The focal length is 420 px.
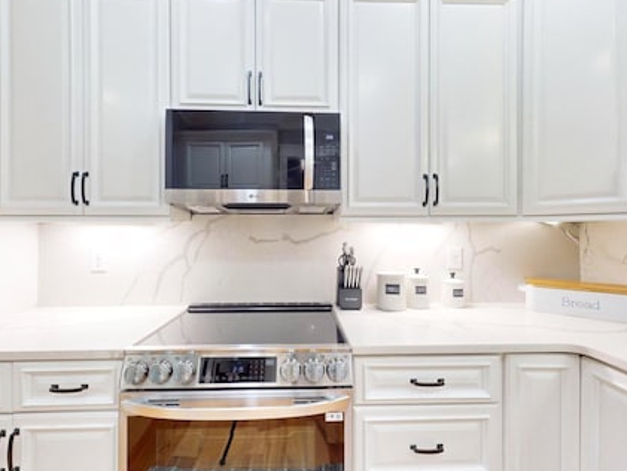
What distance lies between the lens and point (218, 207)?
191 cm

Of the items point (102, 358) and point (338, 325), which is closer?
point (102, 358)

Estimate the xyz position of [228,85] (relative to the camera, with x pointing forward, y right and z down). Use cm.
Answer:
(182, -36, -63)

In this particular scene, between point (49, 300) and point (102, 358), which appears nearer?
point (102, 358)

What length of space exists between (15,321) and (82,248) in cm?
46

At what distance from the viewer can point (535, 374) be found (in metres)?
1.51

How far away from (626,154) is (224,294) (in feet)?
5.91

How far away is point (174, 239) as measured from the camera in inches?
84.1

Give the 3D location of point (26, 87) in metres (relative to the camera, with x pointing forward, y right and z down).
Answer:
(1.75, -1.19, -0.61)

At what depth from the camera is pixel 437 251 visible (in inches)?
88.2

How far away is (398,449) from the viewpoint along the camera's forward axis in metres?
1.45

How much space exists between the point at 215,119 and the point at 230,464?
4.16ft

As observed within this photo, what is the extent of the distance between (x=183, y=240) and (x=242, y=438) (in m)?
1.10

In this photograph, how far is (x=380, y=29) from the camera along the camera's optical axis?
74.0 inches

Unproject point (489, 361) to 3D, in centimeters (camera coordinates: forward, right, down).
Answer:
(150, 61, 44)

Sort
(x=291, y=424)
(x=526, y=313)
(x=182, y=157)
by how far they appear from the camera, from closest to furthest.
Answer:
1. (x=291, y=424)
2. (x=182, y=157)
3. (x=526, y=313)

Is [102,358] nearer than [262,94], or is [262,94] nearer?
[102,358]

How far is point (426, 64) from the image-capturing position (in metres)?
1.89

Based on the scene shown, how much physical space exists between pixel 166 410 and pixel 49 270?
1.19 meters

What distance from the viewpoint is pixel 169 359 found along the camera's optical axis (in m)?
1.41

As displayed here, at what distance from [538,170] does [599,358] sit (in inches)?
32.1

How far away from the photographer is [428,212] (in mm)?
1894

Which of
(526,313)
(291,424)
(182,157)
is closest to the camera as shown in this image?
(291,424)
